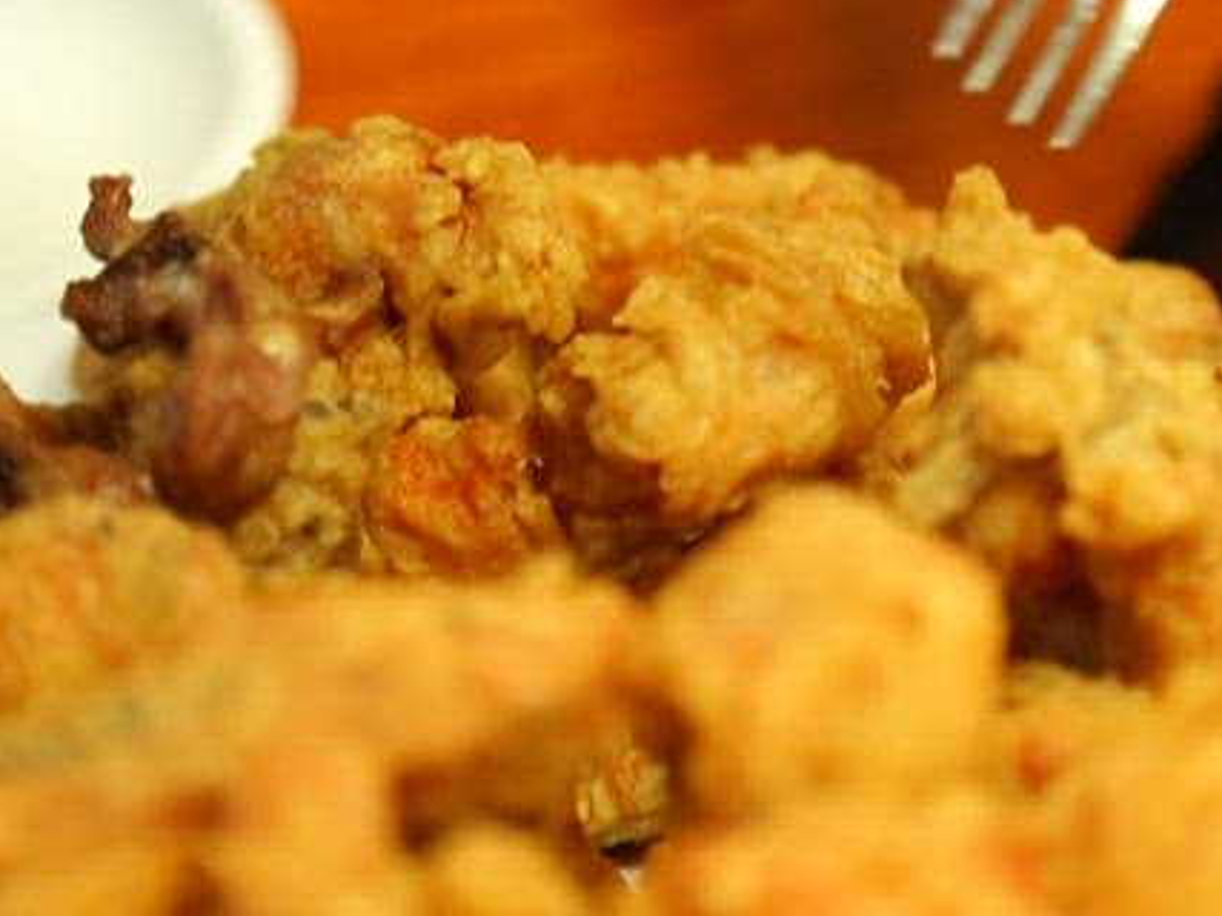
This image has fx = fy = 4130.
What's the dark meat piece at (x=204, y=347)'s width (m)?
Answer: 0.021m
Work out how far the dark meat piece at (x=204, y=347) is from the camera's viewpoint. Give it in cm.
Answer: 45.4cm
